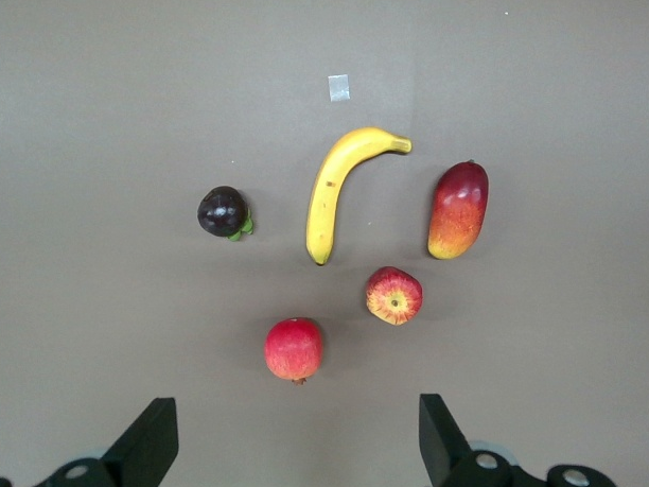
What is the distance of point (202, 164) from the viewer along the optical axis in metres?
0.535

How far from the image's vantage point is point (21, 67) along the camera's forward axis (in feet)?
1.705

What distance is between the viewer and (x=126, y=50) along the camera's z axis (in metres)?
0.511

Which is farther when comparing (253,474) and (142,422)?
(253,474)

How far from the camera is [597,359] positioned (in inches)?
22.13

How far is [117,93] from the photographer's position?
0.522m

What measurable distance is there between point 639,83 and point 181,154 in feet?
1.880

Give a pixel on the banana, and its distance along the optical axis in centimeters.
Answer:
(328,190), 49.7 centimeters

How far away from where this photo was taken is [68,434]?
24.51 inches

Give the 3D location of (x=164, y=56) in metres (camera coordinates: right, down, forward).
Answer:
(-0.198, -0.232, 0.511)

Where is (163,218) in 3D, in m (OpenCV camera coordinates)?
(-0.215, -0.034, 0.551)

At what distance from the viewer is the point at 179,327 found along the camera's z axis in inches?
22.85

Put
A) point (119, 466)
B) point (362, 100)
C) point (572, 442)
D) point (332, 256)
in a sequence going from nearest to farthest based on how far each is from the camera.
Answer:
point (119, 466) → point (362, 100) → point (332, 256) → point (572, 442)

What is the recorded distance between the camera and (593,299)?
546 mm

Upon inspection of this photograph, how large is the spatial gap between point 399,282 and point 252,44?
0.341 metres

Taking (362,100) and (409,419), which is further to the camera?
(409,419)

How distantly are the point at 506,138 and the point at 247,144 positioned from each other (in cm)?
32.6

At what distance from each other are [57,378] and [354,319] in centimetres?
44.9
